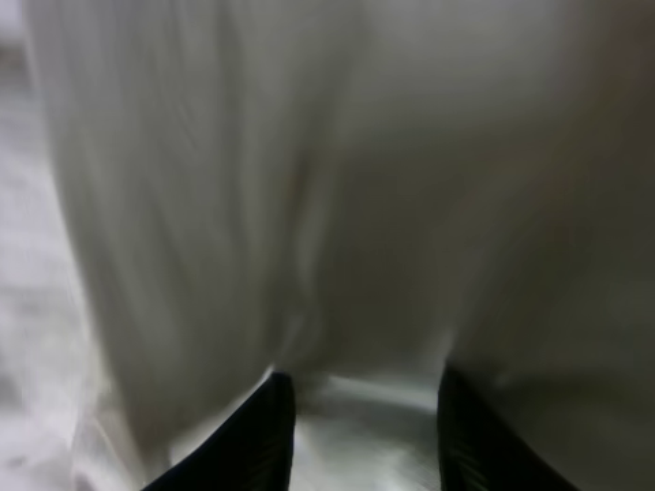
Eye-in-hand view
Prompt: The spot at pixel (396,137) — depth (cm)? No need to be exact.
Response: 9 centimetres.

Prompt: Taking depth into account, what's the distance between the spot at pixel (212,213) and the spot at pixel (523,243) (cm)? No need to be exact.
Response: 7 centimetres.

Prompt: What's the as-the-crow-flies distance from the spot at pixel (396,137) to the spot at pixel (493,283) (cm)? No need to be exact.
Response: 4 centimetres.

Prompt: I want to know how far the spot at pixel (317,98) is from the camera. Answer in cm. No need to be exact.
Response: 9 centimetres.

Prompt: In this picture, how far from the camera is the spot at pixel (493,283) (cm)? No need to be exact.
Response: 9 centimetres.

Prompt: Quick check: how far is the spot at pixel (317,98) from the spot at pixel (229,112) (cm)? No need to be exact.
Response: 2 centimetres.

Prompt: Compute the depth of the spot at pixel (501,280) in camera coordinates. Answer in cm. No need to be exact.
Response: 9 centimetres.

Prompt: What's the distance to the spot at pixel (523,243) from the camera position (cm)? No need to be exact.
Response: 9 centimetres.

